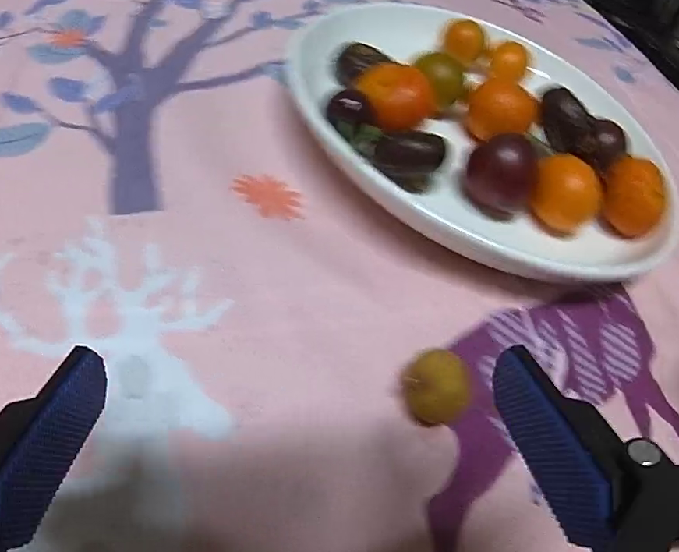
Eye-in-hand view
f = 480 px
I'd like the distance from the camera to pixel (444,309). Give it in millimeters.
Around 197 mm.
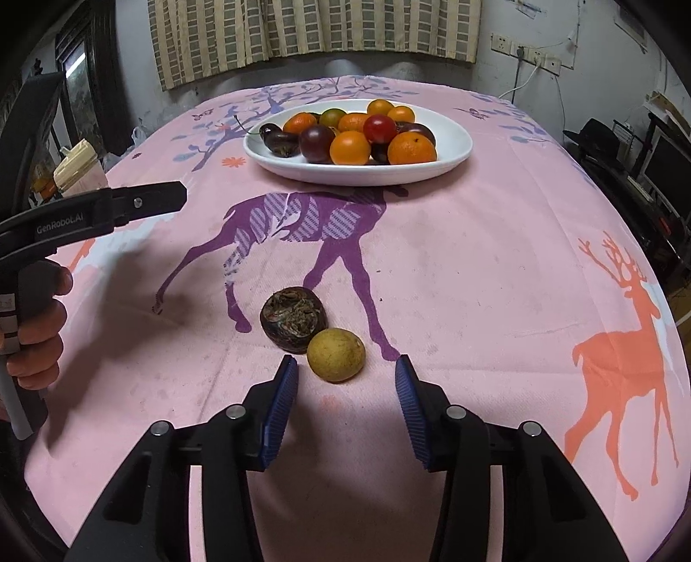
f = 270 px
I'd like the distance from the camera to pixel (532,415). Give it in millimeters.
Around 103 mm.
